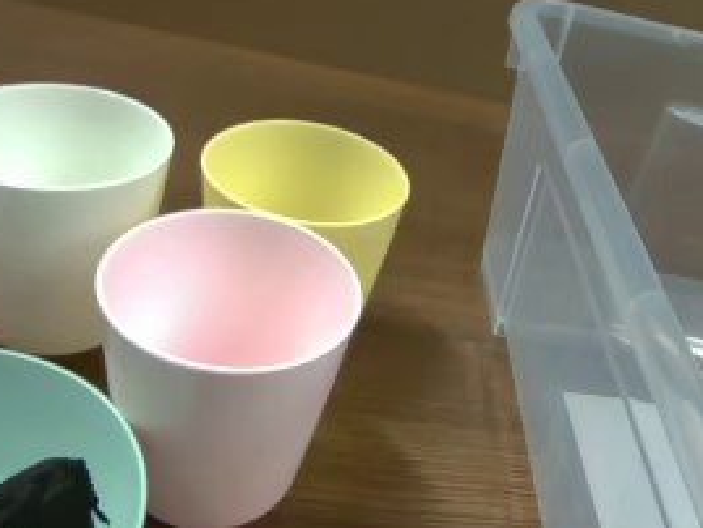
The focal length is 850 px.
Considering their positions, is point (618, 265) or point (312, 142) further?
point (312, 142)

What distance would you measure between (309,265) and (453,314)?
0.128 m

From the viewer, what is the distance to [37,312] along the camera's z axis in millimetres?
326

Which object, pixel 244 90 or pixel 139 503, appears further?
pixel 244 90

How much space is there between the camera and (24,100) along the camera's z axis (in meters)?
0.336

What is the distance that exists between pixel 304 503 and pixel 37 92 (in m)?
0.180

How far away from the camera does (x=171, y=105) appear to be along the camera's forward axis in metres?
0.523

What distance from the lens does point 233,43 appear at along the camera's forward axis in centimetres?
60.7

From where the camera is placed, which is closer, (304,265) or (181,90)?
(304,265)

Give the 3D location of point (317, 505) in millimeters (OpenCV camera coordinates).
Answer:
(-10, 83, 305)

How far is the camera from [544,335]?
0.327 metres

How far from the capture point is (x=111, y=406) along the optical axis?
262 mm

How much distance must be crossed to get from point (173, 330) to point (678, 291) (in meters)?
0.275

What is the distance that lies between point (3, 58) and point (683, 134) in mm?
392

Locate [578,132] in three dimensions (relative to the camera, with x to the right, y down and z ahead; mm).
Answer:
(78, -45, 281)

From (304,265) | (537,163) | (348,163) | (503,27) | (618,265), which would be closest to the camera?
(618,265)

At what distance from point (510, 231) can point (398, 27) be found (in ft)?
0.878

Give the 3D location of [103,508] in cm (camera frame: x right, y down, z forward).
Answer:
(-7.0, 7.0, 26.7)

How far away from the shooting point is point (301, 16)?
0.591 metres

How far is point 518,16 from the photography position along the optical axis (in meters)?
0.361

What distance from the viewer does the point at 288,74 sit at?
23.11 inches

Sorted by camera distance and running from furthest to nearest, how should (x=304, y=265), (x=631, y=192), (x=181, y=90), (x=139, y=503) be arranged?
1. (x=181, y=90)
2. (x=631, y=192)
3. (x=304, y=265)
4. (x=139, y=503)

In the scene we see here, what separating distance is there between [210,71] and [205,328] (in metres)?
0.302
